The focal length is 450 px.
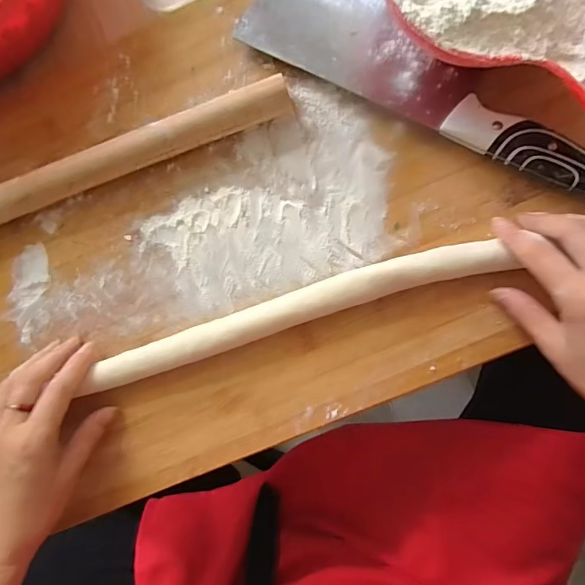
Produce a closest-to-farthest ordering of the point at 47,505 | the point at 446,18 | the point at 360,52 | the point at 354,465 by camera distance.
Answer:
the point at 446,18
the point at 47,505
the point at 360,52
the point at 354,465

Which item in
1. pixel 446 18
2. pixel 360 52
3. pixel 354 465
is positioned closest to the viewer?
pixel 446 18

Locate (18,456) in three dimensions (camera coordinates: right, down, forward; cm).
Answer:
(-17.9, 10.7, 29.0)

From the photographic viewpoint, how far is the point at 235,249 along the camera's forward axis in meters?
0.345

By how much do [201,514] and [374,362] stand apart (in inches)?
12.96

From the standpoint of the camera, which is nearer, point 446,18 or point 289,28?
point 446,18

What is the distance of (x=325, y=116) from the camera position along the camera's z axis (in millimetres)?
347

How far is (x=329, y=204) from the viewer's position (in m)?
0.341

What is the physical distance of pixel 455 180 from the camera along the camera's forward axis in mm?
332

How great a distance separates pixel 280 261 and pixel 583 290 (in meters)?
0.196

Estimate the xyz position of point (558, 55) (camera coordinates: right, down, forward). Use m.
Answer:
(0.167, -0.149, 0.288)

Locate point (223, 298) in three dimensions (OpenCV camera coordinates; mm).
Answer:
(-53, 5, 343)

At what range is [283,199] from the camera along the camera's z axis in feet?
1.132

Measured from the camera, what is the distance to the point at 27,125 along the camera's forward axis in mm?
384

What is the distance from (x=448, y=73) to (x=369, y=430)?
1.238ft

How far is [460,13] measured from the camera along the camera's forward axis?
271 millimetres

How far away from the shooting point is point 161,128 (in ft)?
1.081

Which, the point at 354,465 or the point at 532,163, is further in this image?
the point at 354,465

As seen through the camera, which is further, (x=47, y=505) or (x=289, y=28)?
(x=289, y=28)

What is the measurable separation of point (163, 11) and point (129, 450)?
35.2cm

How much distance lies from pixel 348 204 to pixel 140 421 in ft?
0.760

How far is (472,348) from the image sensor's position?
0.324m

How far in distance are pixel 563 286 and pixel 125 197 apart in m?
0.313
